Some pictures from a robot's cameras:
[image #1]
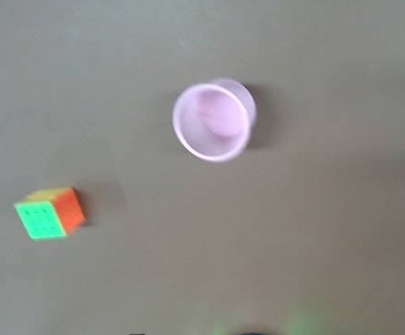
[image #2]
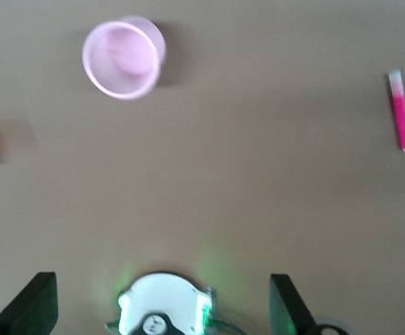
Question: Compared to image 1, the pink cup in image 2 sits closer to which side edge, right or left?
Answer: Left

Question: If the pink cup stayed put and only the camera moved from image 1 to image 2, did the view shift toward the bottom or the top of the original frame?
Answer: The bottom

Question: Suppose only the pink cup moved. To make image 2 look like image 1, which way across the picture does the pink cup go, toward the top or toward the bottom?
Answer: Toward the bottom

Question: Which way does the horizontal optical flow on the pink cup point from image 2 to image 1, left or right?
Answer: Right

